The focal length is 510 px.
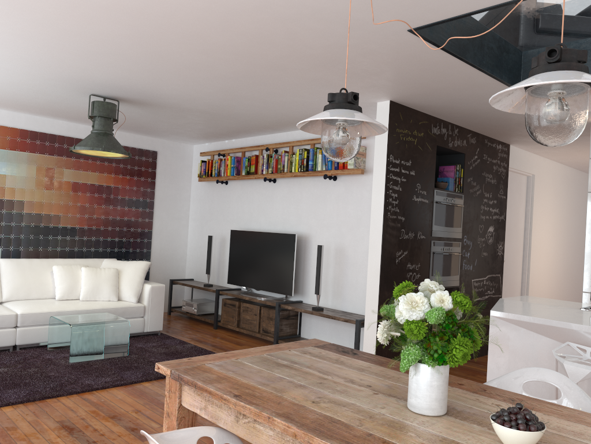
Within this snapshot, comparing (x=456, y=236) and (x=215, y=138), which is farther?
(x=215, y=138)

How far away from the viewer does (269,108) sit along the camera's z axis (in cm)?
509

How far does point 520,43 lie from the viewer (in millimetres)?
3816

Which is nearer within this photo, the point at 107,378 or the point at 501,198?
the point at 107,378

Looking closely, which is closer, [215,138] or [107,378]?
[107,378]

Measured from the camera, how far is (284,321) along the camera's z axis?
19.1 feet

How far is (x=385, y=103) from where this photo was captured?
14.9 feet

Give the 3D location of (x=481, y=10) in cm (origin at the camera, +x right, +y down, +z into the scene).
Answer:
(96, -109, 263)

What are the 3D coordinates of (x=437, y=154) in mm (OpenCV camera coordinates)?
(1558, -739, 5629)

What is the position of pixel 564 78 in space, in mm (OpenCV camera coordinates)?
(708, -377, 1346)

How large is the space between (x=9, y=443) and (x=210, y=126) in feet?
13.6

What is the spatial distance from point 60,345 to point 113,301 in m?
0.78

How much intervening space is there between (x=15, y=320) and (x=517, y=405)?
4692 mm

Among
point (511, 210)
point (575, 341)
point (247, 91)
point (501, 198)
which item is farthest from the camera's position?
point (511, 210)

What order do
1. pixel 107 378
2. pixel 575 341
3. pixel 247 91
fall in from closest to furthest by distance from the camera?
1. pixel 575 341
2. pixel 107 378
3. pixel 247 91

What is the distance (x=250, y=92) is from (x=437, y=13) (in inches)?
84.3

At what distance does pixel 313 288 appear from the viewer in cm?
580

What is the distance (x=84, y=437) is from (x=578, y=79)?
313 cm

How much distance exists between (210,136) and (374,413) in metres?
5.72

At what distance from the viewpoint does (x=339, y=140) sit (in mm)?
2020

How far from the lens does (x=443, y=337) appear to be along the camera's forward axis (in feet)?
5.40

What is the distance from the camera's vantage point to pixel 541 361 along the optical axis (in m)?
3.15

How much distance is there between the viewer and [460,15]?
271 cm
